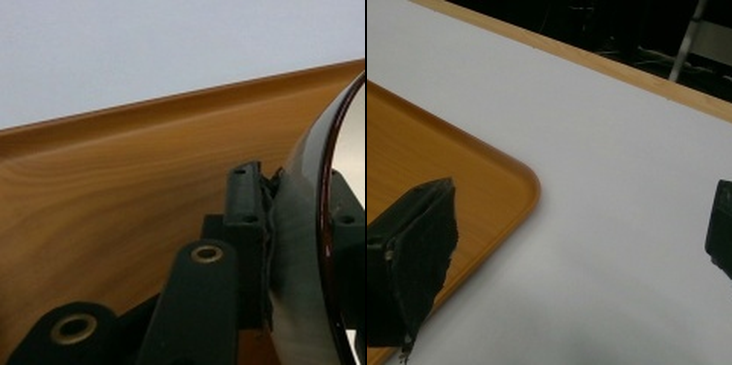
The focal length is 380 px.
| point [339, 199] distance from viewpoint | 8.7 cm |
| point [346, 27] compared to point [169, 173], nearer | point [169, 173] |
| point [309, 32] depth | 26.6 cm |
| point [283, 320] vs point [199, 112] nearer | point [283, 320] |
